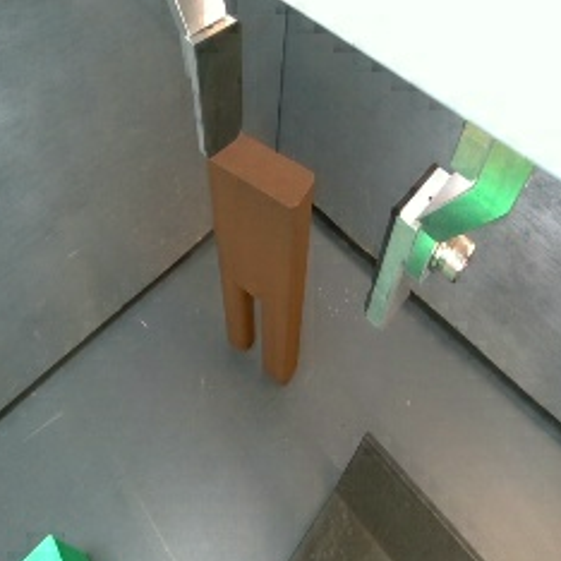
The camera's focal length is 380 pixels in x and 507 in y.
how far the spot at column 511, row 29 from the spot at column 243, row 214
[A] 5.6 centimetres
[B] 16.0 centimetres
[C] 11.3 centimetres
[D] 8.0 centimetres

[B] 16.0 centimetres

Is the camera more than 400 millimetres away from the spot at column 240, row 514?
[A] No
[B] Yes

[A] No

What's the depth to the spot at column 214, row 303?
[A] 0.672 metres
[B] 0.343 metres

[B] 0.343 metres

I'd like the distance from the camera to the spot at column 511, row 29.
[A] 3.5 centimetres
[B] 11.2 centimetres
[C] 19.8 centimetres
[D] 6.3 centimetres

[D] 6.3 centimetres

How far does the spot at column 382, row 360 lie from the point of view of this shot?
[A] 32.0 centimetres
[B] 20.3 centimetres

[A] 32.0 centimetres

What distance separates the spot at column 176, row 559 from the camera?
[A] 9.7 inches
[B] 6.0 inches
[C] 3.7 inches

[A] 9.7 inches

